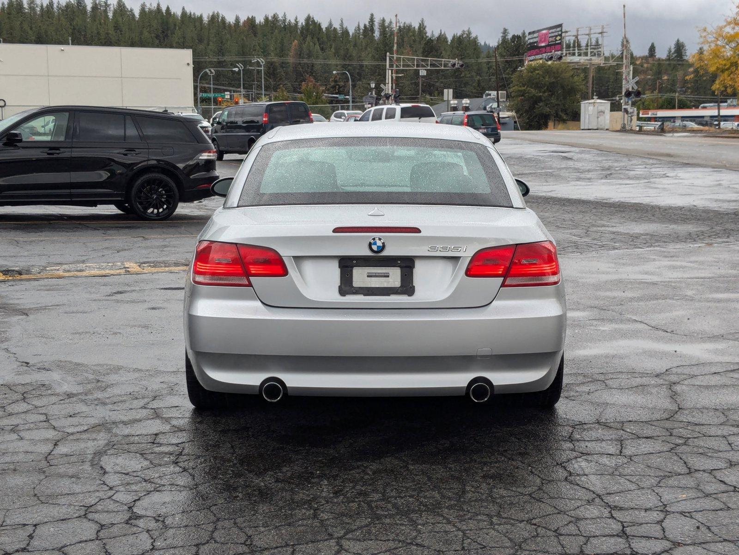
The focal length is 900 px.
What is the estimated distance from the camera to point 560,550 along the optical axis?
323 cm

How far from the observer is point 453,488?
3.84m

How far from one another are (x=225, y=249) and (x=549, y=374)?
1634mm

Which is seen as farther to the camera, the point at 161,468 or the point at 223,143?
the point at 223,143

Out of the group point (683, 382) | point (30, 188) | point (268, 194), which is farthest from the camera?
point (30, 188)

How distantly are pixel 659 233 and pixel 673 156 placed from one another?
60.8 feet

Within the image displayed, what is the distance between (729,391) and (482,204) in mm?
1977

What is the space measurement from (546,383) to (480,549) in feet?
4.05

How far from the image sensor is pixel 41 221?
14828 millimetres

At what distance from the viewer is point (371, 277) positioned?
4090 mm

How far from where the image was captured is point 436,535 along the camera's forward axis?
3346 millimetres

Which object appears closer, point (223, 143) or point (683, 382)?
point (683, 382)

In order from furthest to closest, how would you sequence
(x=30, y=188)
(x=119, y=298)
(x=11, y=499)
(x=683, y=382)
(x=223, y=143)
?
(x=223, y=143)
(x=30, y=188)
(x=119, y=298)
(x=683, y=382)
(x=11, y=499)

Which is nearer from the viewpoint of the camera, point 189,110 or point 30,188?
point 30,188

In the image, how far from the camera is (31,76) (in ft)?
187

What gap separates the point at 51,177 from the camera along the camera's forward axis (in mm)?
14000

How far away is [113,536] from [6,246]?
9363mm

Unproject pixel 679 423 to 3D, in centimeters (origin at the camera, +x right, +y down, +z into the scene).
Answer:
(162, 76, 471)

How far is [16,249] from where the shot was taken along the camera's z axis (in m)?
11.6

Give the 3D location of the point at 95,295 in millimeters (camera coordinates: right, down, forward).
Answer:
(-2529, 168, 8336)

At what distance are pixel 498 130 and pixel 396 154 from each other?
128ft

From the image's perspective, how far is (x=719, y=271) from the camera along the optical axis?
990 cm

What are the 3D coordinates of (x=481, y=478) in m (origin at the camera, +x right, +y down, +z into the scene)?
(0.49, 0.88, 3.95)
